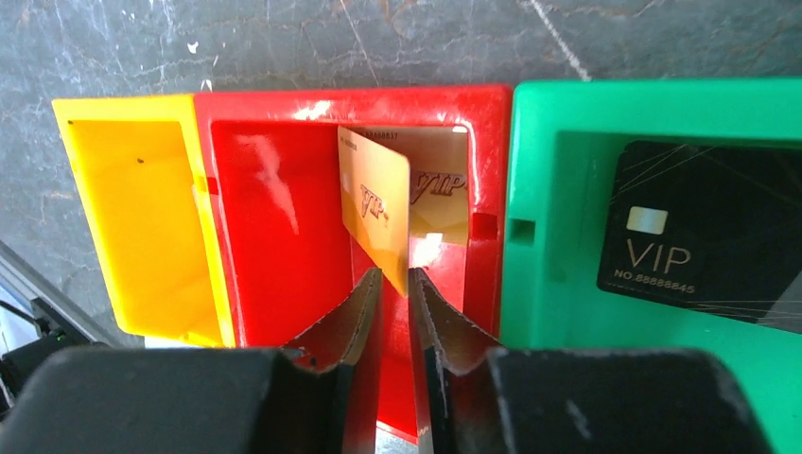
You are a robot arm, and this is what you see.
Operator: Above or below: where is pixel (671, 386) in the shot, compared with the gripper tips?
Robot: below
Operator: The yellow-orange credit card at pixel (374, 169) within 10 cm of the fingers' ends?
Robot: yes
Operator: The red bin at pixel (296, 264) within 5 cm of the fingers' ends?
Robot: no
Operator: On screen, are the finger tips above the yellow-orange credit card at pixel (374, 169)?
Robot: no
